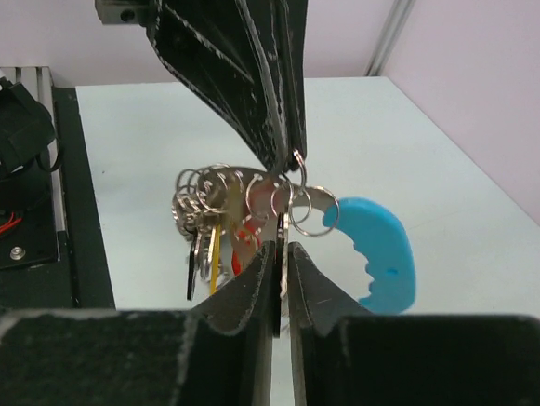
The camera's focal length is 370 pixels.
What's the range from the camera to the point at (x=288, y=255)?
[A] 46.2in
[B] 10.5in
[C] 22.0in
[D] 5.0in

D

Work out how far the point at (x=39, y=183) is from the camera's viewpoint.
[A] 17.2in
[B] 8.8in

A

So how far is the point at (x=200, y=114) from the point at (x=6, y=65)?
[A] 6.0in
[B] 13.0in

B

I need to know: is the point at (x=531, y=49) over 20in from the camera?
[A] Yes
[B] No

A

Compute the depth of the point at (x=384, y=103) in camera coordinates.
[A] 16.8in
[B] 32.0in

B

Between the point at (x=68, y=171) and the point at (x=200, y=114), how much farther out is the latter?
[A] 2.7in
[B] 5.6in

B

